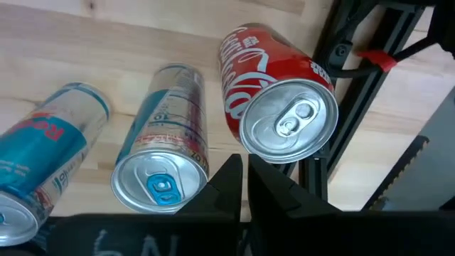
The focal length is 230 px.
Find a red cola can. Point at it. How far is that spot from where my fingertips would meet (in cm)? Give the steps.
Where the fingertips would meet: at (248, 165), depth ≈ 10.9 cm
Red cola can: at (274, 92), depth ≈ 11.6 cm
Ahead = object depth - fingertip depth = 11.6 - 10.9 = 0.7 cm
Right of the fingertips ≈ 1.4 cm
Down from the fingertips ≈ -3.5 cm
Distance = √(ahead² + right² + down²) = √(0.7² + 1.4² + (-3.5)²) = 3.8 cm
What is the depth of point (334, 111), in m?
0.125
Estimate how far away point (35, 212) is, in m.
0.133
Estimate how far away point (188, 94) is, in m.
0.170
